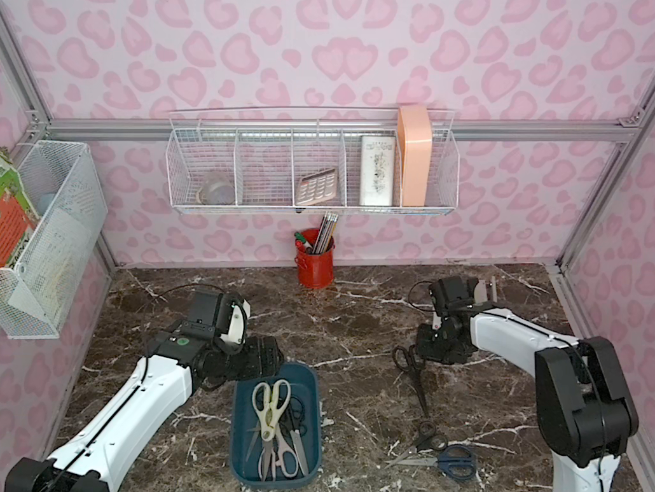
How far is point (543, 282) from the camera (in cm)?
119.7
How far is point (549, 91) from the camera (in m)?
0.937
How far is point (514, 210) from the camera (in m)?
1.156
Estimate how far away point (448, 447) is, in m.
0.916
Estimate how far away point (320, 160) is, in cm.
100.5
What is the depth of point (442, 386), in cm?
100.5
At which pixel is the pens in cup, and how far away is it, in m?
(327, 230), 1.139 m
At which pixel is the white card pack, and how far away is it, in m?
(377, 153), 0.934 m
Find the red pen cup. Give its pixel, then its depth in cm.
(313, 271), 117.4 cm
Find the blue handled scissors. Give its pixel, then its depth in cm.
(428, 449), 91.6 cm
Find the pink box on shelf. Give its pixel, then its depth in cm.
(415, 134), 82.6 cm
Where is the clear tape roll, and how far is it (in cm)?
(213, 193), 94.5 cm
